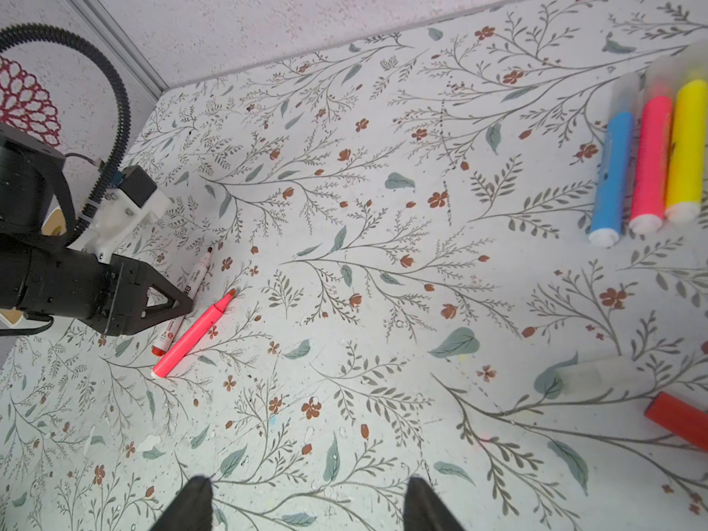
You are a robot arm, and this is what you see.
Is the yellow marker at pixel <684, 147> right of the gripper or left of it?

For the yellow marker at pixel <684, 147>, it's right.

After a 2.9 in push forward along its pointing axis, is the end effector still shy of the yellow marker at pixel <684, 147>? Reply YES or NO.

YES

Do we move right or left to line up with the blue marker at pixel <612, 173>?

Confirmed: right.

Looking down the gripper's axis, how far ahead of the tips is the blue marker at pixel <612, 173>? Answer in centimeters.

Something like 18.1 cm.

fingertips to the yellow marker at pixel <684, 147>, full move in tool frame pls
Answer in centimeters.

The gripper should go 24.3 cm right, 6.8 cm up and 17.3 cm forward.

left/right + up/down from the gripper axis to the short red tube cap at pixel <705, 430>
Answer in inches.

Move 7.7 in right and 1.7 in down.

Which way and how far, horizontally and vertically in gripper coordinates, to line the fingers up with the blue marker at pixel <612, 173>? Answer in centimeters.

To line the gripper up with the blue marker at pixel <612, 173> in its own frame, it should move 20.9 cm right and 5.3 cm up.

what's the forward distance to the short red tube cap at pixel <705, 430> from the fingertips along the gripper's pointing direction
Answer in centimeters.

I'd say 6.1 cm.

